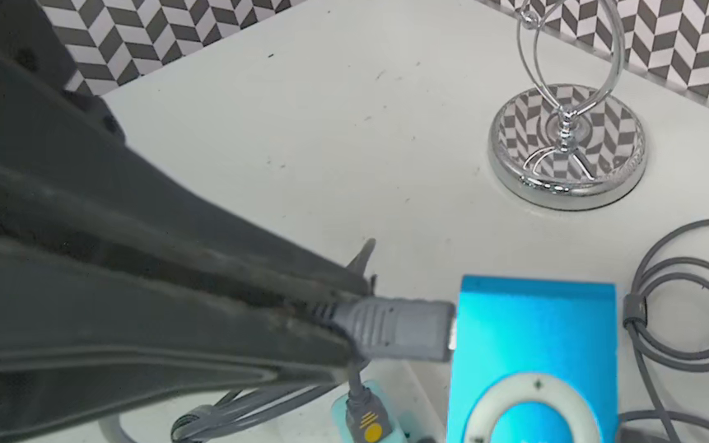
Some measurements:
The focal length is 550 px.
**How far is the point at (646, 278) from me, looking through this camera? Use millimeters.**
approx. 389 mm

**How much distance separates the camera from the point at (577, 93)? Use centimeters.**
approx. 51.0 cm

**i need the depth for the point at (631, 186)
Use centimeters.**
approx. 44.3 cm

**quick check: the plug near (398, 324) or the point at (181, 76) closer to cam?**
the plug near (398, 324)

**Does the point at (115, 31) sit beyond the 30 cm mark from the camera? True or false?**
true

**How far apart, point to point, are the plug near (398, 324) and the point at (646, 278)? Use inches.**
approx. 13.8 in

